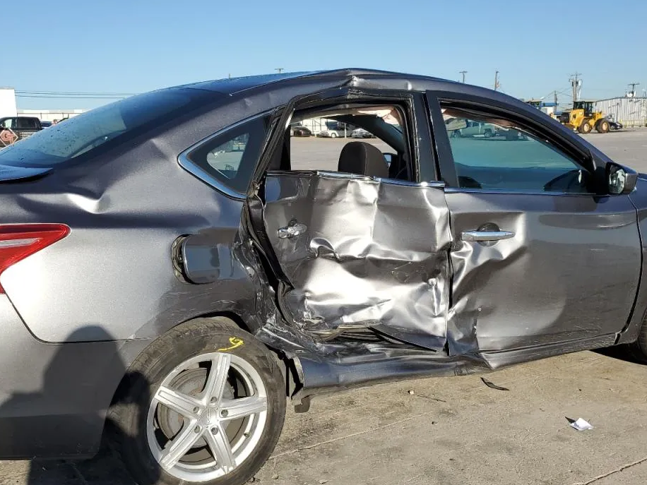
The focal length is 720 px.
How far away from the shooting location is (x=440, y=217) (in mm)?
3460

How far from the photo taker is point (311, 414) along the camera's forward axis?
382 centimetres

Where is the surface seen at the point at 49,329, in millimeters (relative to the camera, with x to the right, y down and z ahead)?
(-948, 299, 2441)

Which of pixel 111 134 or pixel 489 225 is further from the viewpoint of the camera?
pixel 489 225

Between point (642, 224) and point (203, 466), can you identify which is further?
point (642, 224)

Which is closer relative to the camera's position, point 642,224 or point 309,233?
point 309,233

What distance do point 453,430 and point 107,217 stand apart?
205 centimetres

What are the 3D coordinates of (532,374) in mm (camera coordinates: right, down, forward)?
(1284, 814, 4447)

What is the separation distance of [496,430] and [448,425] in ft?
0.79

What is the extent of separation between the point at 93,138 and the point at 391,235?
1.43 metres

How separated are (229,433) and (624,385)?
250 centimetres

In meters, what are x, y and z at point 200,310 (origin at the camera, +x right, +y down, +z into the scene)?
(-0.48, 0.26, 2.78)

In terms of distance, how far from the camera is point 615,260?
13.1 ft

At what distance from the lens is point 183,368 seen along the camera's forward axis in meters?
2.79

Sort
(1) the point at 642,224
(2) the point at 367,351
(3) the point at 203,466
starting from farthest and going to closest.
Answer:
(1) the point at 642,224 > (2) the point at 367,351 > (3) the point at 203,466

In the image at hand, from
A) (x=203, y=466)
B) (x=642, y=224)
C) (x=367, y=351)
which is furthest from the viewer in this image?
(x=642, y=224)

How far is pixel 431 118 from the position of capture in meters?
3.61

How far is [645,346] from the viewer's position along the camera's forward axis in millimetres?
4355

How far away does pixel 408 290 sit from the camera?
3.54m

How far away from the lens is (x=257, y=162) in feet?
10.2

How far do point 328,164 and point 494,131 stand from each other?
946mm

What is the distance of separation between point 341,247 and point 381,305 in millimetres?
359

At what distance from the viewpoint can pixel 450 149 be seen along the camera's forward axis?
3.61 m
